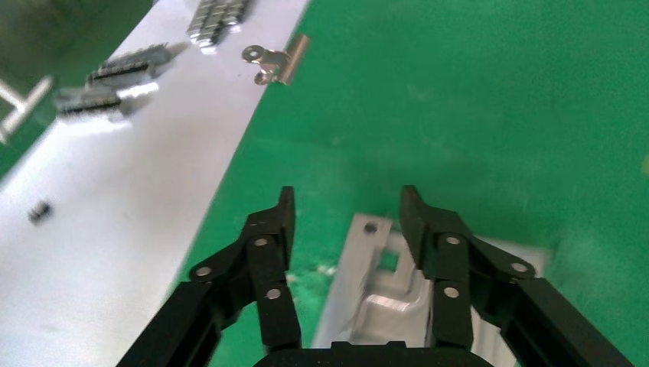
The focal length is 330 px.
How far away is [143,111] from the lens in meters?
0.555

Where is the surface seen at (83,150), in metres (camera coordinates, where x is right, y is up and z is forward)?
(-0.387, 0.060, 0.527)

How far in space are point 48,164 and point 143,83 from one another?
201 millimetres

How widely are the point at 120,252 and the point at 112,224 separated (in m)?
0.049

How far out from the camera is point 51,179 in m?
0.500

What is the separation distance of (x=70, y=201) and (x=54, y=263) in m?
0.095

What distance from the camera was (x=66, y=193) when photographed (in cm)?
47.8

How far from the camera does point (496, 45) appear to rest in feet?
1.118

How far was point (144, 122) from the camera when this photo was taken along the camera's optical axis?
1.764 feet

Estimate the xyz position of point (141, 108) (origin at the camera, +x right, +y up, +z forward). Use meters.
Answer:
(-0.309, 0.133, 0.559)

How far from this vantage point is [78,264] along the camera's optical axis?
40.6 cm

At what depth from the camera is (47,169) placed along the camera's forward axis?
0.514 metres

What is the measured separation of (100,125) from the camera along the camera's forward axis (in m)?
0.554

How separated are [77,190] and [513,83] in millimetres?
570

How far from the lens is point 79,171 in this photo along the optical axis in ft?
1.637

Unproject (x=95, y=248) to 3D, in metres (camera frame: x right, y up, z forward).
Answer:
(-0.289, -0.076, 0.414)

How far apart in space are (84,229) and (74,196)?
7.1 cm
